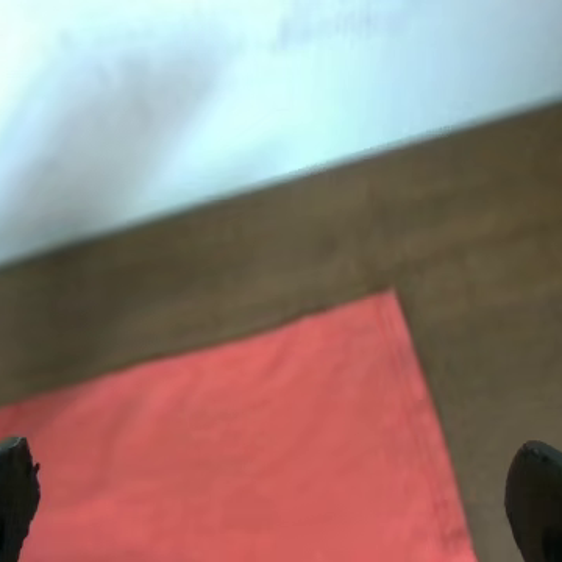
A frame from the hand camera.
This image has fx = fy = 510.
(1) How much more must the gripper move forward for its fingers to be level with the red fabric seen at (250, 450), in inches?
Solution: That'd be 7.7 in.
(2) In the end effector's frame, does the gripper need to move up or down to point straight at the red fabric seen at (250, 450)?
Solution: Move down.
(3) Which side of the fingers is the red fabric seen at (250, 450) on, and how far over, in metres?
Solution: Maybe 0.016 m to the left.
